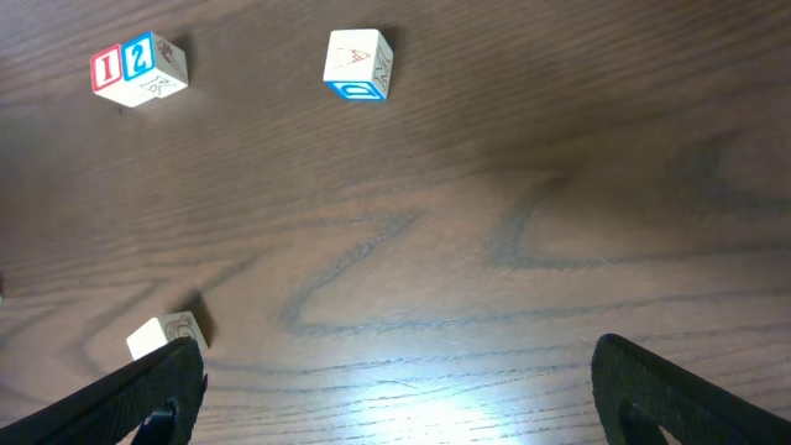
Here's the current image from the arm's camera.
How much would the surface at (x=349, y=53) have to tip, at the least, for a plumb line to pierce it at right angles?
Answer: Approx. 2°
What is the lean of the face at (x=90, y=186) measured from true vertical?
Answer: Approx. 90°
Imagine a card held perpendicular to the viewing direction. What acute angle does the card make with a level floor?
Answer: Approx. 19°
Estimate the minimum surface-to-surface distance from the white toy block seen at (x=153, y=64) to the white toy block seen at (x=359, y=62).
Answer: Approx. 128mm
